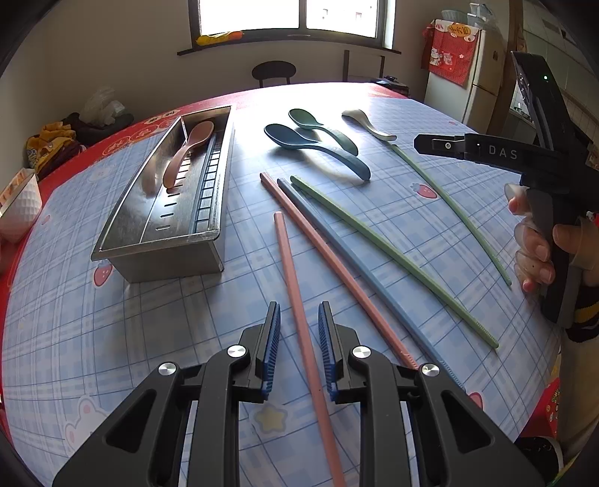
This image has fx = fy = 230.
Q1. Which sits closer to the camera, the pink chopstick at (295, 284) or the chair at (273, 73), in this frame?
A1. pink chopstick

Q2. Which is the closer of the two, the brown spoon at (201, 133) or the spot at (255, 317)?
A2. spot at (255, 317)

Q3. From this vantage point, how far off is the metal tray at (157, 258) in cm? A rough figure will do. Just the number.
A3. 13

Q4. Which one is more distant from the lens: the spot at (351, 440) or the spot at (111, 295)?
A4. spot at (111, 295)

